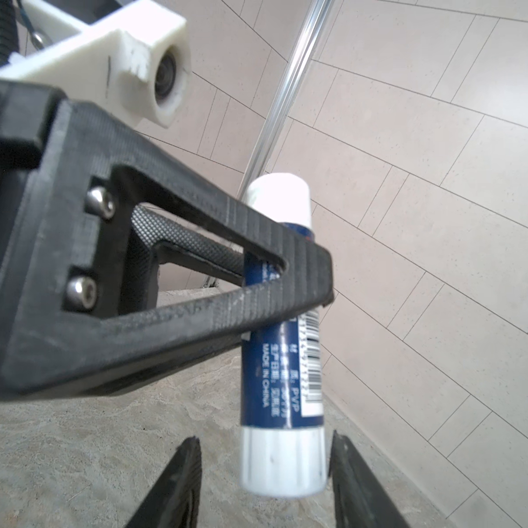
Measured in the wrist cam image, the blue glue stick at (283, 379)'s vertical distance from the end effector's aim line is 0.028m up.
The left/right displacement of the blue glue stick at (283, 379) relative to the tool tip is 0.006m right.
